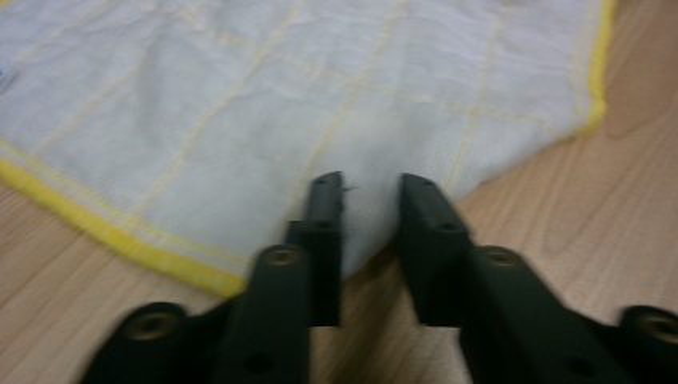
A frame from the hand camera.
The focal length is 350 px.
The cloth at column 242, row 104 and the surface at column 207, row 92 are 1.7 cm apart.
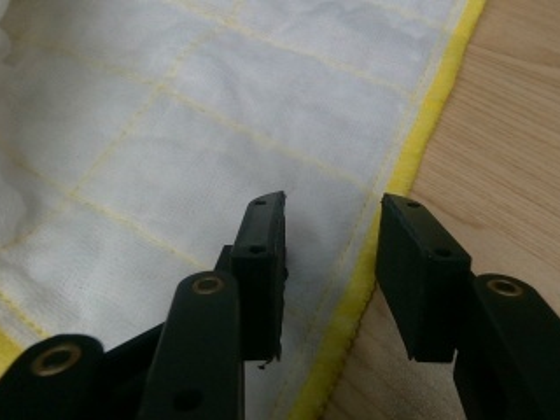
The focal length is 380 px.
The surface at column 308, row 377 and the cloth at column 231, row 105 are 9.3 cm apart.
